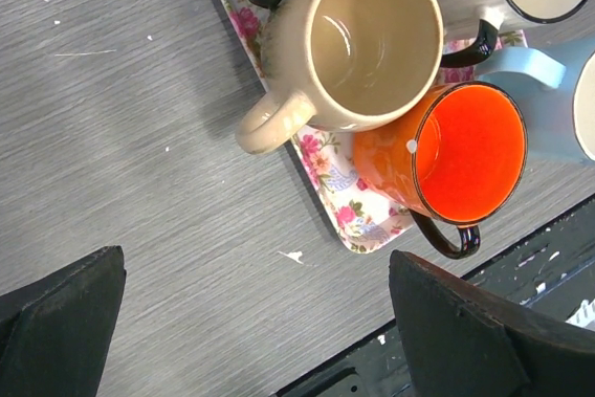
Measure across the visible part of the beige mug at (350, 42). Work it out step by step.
Physical size: about 10.3 cm
Endpoints: (262, 63), (441, 22)
Size in the image = sqrt((441 - 262)^2 + (63 - 22)^2) = 184 px
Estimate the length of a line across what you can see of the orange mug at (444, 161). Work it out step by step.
Physical size: about 9.1 cm
Endpoints: (404, 204), (507, 95)
Size in the image = sqrt((507 - 404)^2 + (204 - 95)^2) = 150 px
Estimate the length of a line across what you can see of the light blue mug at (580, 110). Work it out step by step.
Physical size: about 7.5 cm
Endpoints: (570, 41), (588, 162)
Size in the image = sqrt((588 - 570)^2 + (162 - 41)^2) = 122 px
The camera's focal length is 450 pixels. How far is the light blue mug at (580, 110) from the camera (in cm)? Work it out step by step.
Depth = focal length * physical size / size in the image = 450 * 7.5 / 122 = 27.7 cm
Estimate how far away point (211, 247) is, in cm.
33.5
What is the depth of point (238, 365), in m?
0.361
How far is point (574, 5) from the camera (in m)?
0.269
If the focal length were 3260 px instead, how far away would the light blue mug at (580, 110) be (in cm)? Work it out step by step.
Depth = focal length * physical size / size in the image = 3260 * 7.5 / 122 = 200.4 cm
